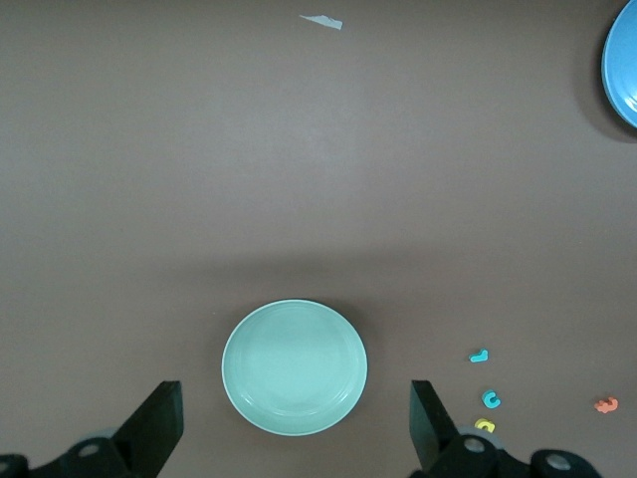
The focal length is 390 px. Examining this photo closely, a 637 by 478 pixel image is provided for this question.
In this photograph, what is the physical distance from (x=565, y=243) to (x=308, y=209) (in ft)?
1.195

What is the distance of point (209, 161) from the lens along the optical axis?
0.505 m

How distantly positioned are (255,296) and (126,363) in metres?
0.209

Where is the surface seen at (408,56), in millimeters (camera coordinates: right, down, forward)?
(112, -241, 494)

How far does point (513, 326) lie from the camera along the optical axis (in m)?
0.552

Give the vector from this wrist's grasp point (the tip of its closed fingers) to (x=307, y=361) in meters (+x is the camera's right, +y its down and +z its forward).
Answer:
(-0.010, 0.106, 0.383)

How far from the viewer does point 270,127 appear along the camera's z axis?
1.646ft

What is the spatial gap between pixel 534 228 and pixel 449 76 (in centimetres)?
23.8

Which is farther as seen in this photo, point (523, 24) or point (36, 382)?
point (36, 382)

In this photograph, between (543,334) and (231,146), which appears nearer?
(231,146)

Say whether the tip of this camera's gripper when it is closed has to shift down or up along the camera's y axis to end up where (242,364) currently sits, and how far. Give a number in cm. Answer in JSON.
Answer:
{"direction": "down", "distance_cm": 10.8}

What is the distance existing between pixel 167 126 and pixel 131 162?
6.7 centimetres

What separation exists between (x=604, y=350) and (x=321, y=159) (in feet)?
1.632

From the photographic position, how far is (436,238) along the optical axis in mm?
530

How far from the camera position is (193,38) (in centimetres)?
48.2

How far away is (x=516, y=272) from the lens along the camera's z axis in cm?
54.1

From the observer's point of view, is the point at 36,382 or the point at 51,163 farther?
the point at 36,382

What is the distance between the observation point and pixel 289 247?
1.725 ft

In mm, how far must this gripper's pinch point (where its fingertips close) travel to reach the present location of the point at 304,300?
347

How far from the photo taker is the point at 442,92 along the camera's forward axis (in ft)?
1.646

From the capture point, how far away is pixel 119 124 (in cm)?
49.5

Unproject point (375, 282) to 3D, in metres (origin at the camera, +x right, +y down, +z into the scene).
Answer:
(0.075, 0.054, 0.537)

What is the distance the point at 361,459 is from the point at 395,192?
0.399 m

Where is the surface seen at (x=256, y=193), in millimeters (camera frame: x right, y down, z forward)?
(-87, -66, 514)

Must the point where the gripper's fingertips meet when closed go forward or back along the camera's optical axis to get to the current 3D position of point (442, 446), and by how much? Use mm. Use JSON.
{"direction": "back", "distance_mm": 52}
